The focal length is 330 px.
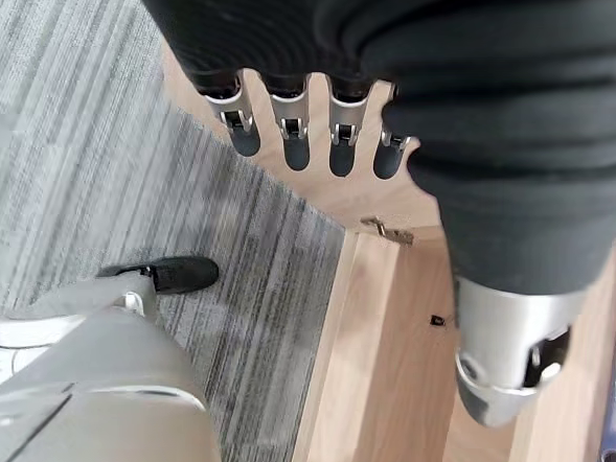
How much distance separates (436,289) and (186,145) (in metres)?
0.580

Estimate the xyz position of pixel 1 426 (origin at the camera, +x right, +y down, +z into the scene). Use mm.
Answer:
(-130, 83, 137)

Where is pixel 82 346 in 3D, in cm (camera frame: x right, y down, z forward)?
(-15.6, 8.0, 22.8)

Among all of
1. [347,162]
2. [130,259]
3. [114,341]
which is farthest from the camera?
[130,259]

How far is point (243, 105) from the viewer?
0.147m

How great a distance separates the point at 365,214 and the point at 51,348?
0.443m

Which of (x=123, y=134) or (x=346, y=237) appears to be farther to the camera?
(x=346, y=237)

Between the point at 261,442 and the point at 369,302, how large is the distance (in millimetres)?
349

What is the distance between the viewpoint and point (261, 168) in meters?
0.647

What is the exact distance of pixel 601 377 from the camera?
324 mm

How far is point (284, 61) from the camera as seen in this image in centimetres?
7.7

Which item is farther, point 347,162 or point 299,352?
point 299,352

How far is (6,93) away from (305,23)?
2.219 ft

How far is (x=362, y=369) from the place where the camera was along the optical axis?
64.0 centimetres

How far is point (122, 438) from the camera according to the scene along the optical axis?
0.146 meters

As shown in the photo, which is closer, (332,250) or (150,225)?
(150,225)

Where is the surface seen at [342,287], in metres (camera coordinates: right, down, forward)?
(0.071, 0.115, 0.657)

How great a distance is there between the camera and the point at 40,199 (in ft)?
1.750

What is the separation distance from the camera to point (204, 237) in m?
0.614

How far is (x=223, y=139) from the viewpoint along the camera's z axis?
632mm

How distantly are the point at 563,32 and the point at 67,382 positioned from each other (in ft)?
0.781

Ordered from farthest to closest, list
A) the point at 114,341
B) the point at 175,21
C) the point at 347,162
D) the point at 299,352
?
the point at 299,352
the point at 114,341
the point at 347,162
the point at 175,21

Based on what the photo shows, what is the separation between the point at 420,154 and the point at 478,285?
2.9 centimetres
